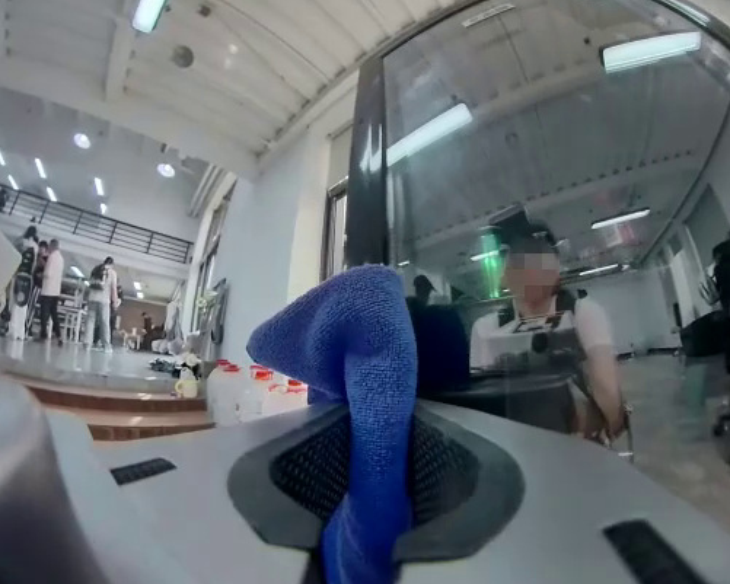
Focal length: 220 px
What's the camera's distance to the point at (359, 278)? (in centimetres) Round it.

Estimated at 9 centimetres.

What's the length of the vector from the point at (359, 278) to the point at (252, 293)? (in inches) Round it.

The distance is about 77 inches.

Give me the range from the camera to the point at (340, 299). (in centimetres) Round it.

9 centimetres or so.

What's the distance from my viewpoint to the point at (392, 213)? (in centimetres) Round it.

Estimated at 15 centimetres.

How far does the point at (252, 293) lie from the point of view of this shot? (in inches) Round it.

Roughly 71 inches from the viewpoint.

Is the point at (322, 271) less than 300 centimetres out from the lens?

yes

